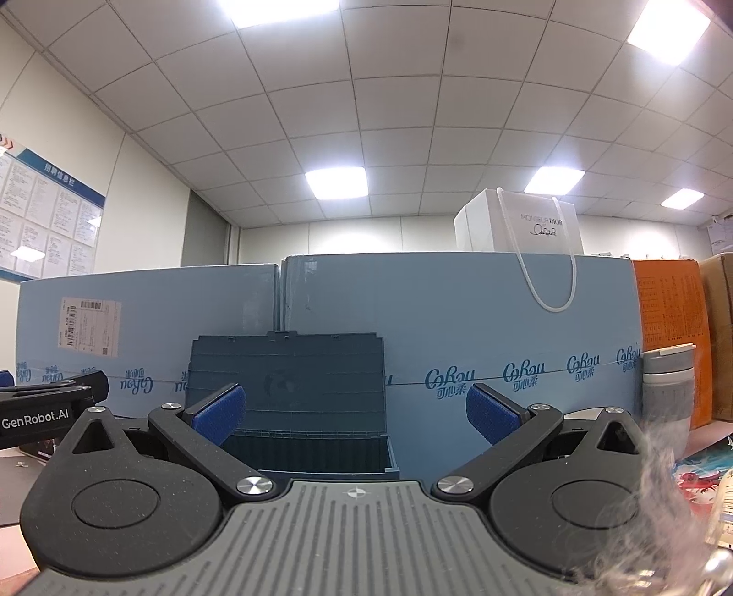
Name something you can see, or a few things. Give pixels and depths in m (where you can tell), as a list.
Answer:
- white gift bag [527, 230]: 0.388 m
- grey tumbler [666, 384]
- orange box [674, 333]

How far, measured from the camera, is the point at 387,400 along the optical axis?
0.34 m

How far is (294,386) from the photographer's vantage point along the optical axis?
0.32 meters

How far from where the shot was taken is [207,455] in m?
0.07

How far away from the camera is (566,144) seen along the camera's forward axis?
2.45m

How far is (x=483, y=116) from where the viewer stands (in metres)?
2.26

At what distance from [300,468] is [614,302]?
16.66 inches

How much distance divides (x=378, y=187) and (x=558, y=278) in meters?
3.42

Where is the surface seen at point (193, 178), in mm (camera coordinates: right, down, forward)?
(-1638, -1297, 3065)

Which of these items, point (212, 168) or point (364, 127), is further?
point (212, 168)

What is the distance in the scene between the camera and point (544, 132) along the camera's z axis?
7.694ft

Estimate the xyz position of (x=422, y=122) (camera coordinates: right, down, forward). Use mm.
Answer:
(543, -1446, 2402)

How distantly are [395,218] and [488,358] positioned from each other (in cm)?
411.5

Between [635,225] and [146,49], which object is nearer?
[146,49]

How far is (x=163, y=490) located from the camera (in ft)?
0.17

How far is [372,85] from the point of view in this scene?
1994mm

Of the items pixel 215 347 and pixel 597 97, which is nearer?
pixel 215 347

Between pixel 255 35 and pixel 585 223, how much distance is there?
176.07 inches
